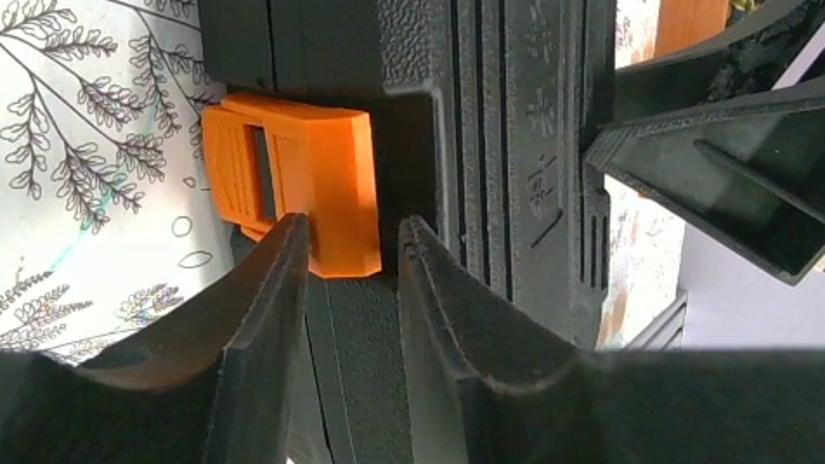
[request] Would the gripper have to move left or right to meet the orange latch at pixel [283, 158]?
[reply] left
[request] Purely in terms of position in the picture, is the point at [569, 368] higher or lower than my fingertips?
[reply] lower
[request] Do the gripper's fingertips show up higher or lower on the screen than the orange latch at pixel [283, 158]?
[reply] lower
